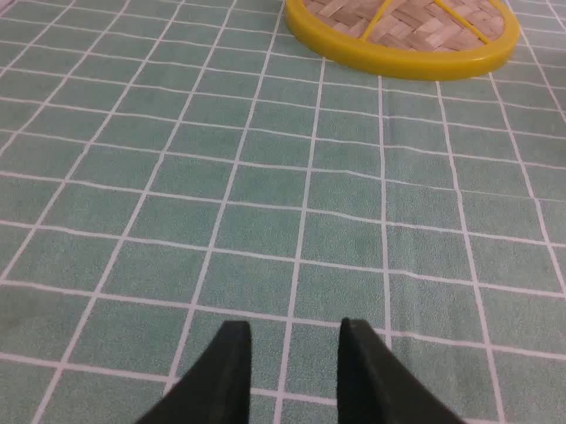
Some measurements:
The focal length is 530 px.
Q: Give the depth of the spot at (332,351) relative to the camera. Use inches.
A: 9.8 in
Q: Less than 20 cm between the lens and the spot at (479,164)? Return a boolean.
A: False
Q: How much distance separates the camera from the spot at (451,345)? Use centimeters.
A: 25.7 cm
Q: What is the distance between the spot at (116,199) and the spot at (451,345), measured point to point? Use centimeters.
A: 20.2 cm
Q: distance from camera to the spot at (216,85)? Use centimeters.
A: 41.7 cm
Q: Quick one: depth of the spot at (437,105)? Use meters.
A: 0.422 m
